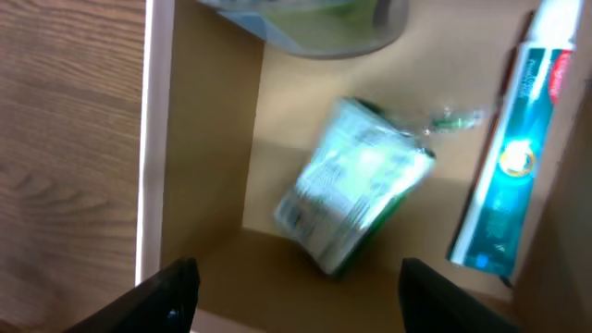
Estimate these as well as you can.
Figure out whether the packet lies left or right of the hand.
right

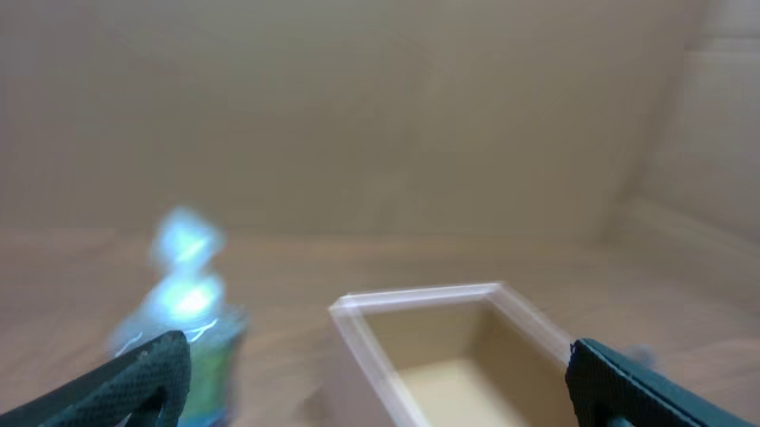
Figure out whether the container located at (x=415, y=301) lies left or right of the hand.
right

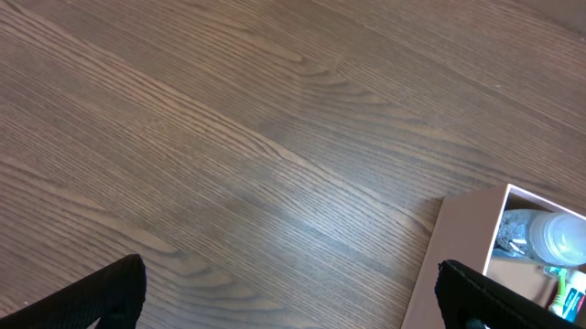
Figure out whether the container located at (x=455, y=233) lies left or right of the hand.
right

